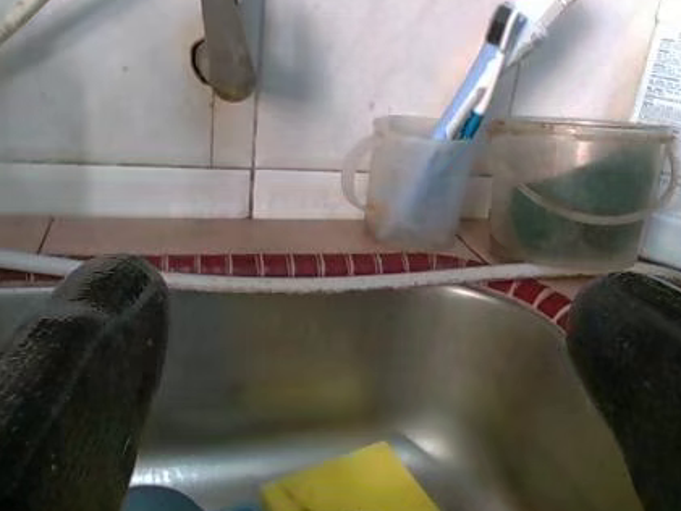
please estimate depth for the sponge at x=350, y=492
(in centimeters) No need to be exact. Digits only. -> 41
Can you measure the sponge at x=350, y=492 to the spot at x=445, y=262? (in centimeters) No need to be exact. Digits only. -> 16
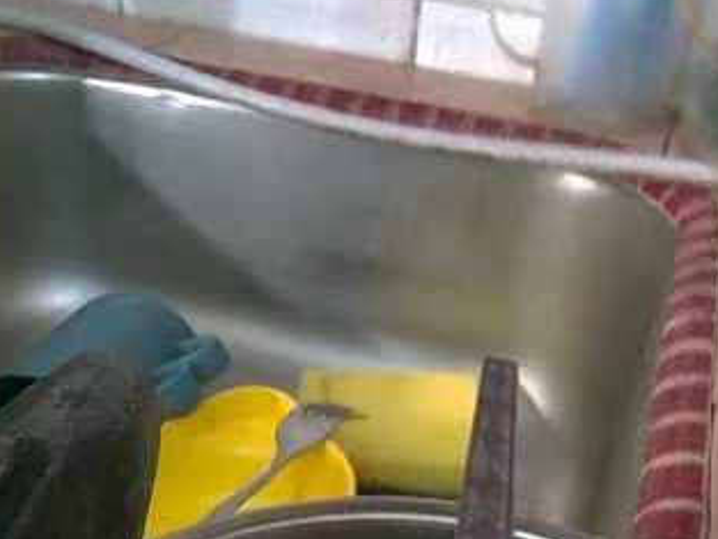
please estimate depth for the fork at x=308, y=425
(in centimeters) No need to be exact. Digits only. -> 39
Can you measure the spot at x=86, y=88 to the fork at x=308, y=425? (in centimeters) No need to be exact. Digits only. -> 24
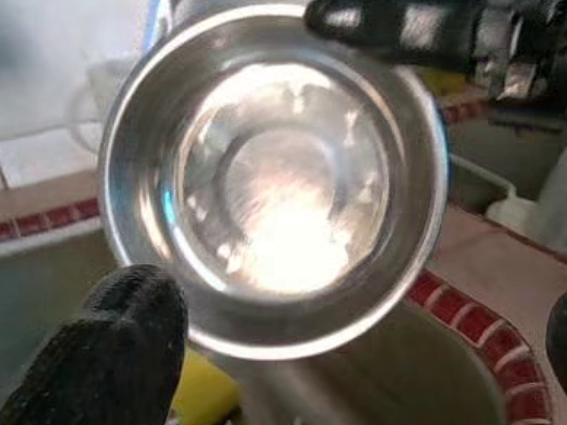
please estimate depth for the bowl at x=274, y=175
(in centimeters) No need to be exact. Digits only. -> 27
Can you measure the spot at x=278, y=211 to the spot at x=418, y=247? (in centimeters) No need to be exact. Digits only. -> 7
